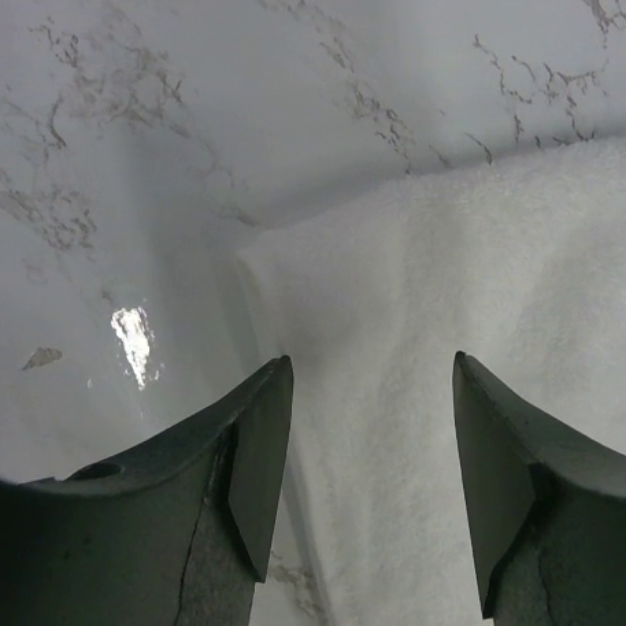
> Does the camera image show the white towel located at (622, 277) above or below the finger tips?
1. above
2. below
1. above
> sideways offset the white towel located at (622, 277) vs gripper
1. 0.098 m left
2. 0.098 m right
2. 0.098 m right
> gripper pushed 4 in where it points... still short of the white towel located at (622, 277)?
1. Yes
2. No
2. No
